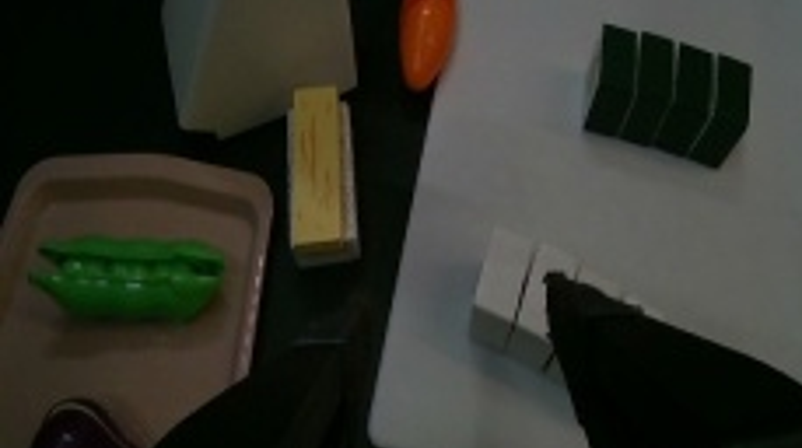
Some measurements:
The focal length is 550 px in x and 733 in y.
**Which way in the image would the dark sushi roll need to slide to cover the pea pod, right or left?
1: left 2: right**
1: left

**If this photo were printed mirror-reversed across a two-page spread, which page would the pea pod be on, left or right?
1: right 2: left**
1: right

